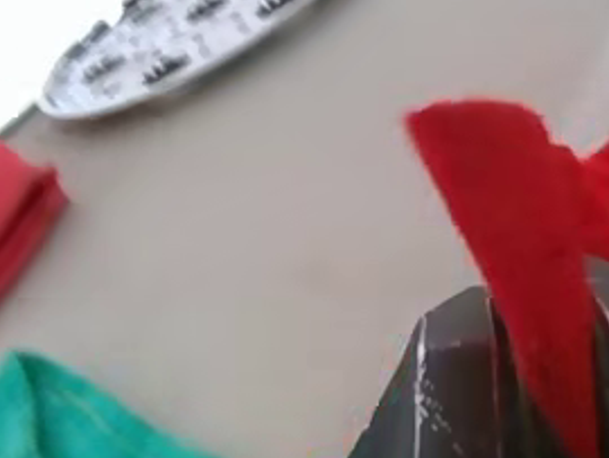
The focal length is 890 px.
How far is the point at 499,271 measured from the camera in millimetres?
72

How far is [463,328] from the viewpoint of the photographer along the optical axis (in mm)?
70

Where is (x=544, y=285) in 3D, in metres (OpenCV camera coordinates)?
(0.019, 0.005, 0.070)

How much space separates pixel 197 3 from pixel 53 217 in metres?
0.180

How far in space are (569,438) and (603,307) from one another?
0.011 metres

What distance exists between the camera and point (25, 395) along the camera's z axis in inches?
11.42

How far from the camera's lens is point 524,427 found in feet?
0.207

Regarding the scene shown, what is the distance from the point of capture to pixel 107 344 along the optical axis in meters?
0.353

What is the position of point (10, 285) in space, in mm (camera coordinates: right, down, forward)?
(-134, 27, 438)

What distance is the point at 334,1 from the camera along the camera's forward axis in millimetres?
500

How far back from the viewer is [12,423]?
279 mm

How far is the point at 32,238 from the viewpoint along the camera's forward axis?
417mm

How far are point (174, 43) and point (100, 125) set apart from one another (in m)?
0.085

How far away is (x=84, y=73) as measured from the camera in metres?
0.536

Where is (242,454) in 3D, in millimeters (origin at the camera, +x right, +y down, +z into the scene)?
(-16, 60, 241)
